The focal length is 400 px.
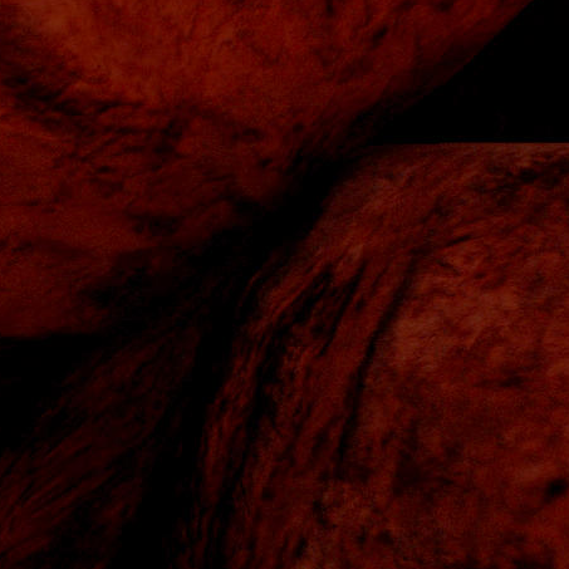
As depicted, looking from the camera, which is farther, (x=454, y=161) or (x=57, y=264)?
(x=454, y=161)

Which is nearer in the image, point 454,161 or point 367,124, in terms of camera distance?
point 454,161

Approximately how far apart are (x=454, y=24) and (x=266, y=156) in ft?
4.97

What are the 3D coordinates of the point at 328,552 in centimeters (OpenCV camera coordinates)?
(17, 101, 142)

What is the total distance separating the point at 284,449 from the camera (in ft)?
5.83

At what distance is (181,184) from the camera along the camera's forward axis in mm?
2727

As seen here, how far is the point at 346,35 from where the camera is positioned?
257 centimetres

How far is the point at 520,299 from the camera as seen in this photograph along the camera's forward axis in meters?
1.85

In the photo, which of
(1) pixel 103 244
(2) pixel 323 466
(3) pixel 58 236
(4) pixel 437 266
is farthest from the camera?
(1) pixel 103 244

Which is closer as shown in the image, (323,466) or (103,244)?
(323,466)

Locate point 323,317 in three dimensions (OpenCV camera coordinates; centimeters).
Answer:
(21, 19, 217)

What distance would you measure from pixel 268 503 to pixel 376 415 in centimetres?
60

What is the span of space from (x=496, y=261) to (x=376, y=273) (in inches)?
23.6

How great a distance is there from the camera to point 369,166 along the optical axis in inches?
130

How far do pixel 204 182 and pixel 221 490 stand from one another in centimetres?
195

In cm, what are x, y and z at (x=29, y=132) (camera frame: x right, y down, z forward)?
(-126, -74, 204)

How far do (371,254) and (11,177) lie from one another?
2.05 meters

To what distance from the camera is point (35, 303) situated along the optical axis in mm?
2742

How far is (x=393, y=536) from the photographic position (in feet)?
4.49

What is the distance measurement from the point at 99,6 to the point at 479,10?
2.44 meters

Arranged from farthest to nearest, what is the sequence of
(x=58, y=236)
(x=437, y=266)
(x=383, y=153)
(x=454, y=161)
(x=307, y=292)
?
(x=383, y=153)
(x=454, y=161)
(x=58, y=236)
(x=307, y=292)
(x=437, y=266)

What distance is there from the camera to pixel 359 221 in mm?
2773

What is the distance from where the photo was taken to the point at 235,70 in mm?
2292
